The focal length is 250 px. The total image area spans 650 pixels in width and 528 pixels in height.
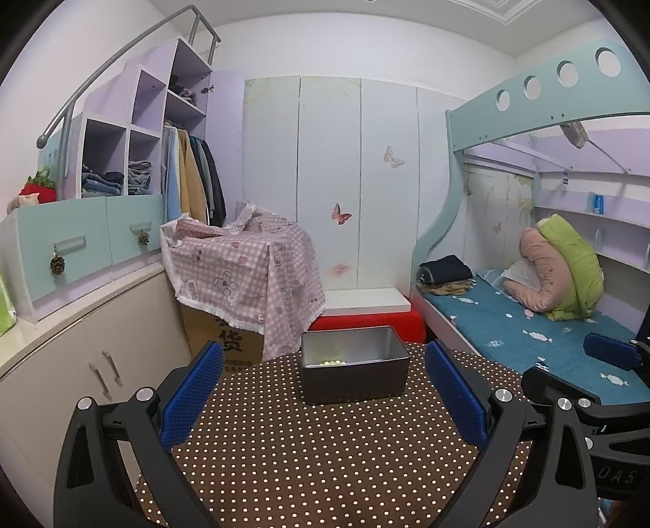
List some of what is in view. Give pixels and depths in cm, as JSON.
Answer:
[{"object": "bench", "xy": [325, 466], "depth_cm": 21.3}, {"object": "grey box", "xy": [353, 372], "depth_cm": 30.1}]

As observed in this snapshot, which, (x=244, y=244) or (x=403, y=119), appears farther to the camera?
(x=403, y=119)

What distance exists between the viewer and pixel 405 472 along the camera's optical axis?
19.7 centimetres

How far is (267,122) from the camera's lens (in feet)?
4.587

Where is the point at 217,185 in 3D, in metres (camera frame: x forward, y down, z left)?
(1.330, -0.512, 0.642)

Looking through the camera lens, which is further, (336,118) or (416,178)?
(416,178)

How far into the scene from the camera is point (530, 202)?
5.105ft

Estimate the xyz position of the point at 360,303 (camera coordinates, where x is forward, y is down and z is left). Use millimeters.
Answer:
(1470, 184, -198)

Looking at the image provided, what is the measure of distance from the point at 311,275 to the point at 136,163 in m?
1.089

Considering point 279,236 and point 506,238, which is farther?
point 506,238

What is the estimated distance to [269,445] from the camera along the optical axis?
241mm

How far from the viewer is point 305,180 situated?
1520mm

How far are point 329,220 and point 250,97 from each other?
1.026 meters

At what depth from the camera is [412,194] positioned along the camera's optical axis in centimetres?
156.0

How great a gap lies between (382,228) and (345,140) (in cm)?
63.1

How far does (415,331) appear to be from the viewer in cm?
142.0

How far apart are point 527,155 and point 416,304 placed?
1.591m

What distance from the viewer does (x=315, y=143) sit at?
145.7 centimetres
